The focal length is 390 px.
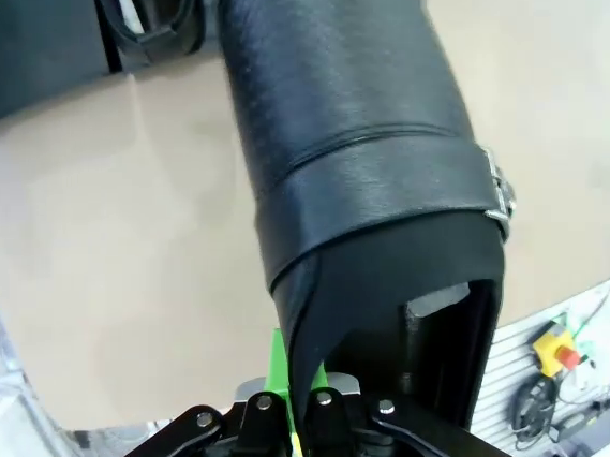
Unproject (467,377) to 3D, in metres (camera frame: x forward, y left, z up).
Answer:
(0.110, -0.052, -0.047)

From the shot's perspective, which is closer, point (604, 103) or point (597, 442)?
point (604, 103)

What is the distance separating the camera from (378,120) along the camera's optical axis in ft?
0.287

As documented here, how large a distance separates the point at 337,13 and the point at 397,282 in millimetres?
72

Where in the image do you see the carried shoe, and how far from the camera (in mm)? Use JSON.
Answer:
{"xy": [363, 164], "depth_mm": 85}

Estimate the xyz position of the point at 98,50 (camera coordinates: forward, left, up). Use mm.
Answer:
(286, 181, 159)

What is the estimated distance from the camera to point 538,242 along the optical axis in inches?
18.28

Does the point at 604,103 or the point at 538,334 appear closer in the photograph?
the point at 604,103

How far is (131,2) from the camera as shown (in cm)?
24.8

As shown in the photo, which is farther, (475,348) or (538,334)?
(538,334)

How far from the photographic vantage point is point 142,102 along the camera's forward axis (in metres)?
0.362

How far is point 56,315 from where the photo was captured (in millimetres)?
384

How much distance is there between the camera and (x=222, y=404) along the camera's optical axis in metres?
0.434

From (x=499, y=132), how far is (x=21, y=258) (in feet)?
1.918

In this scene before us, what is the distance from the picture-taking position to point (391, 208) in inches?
3.20

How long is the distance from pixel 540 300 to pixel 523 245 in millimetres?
97

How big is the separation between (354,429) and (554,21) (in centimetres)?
57.9

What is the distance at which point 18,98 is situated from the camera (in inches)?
11.07
